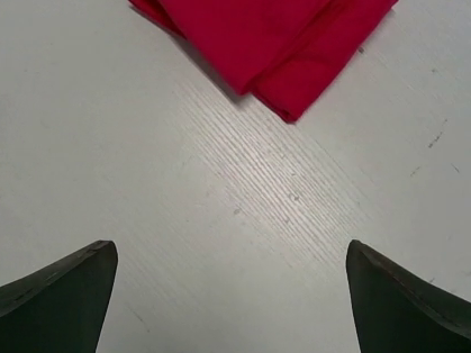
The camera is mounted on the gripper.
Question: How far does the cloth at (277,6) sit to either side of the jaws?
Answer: Right 0.029 m

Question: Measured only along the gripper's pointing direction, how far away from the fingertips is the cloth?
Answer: Approx. 0.304 m

